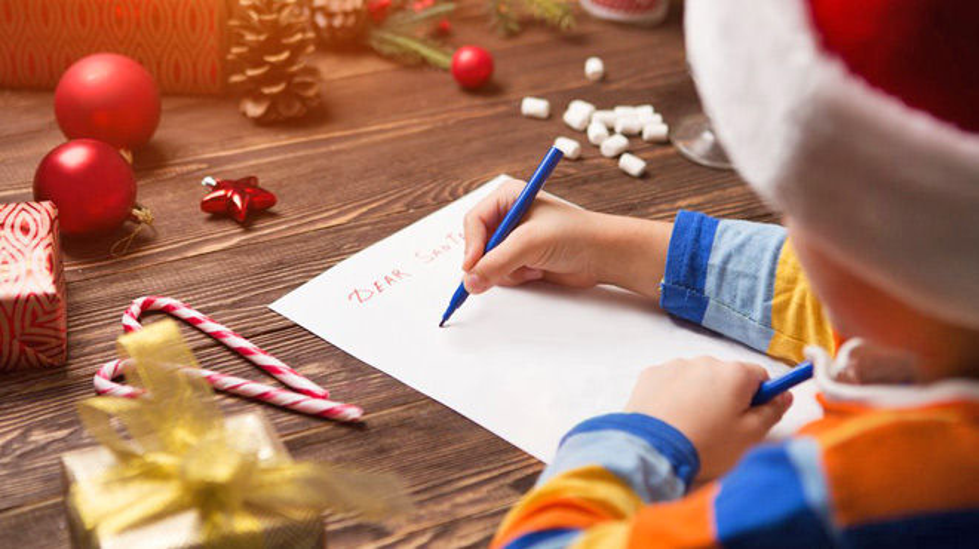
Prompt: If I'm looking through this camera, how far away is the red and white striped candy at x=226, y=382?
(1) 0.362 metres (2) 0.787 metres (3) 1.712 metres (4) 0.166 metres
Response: 2

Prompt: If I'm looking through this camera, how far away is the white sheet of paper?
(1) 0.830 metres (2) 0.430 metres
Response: 1

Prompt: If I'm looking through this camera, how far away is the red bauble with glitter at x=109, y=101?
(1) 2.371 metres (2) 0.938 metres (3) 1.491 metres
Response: 2

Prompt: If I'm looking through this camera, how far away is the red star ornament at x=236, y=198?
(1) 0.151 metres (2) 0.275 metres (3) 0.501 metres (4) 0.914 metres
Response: 4

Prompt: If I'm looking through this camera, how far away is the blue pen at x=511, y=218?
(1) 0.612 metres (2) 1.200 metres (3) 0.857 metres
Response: 3

